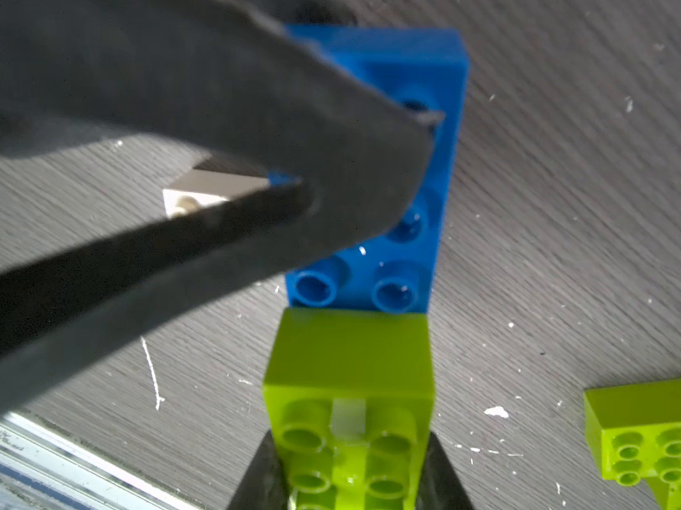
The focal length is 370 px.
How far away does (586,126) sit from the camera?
106 mm

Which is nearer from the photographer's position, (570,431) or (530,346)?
(530,346)

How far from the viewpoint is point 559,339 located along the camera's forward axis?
0.14m

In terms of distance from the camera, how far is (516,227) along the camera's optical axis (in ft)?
0.41

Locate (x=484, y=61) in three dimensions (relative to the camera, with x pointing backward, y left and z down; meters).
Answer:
(-0.103, -0.042, -0.053)

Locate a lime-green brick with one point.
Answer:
(348, 362)

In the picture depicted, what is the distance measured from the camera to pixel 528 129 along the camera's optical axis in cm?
10.9

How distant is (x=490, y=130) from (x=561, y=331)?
8.3 cm

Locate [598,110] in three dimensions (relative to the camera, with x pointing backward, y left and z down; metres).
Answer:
(-0.103, -0.077, -0.040)

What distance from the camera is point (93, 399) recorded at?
217mm

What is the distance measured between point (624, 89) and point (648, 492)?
0.19 metres

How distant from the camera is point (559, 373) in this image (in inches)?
6.04

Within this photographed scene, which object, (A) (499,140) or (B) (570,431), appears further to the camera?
(B) (570,431)

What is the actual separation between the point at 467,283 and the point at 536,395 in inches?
2.57

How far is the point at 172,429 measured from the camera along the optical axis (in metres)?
0.22

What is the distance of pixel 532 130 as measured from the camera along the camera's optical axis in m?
0.11

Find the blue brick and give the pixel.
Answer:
[404,271]

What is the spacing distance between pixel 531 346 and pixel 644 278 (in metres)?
0.05

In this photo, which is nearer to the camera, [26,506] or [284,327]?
[284,327]
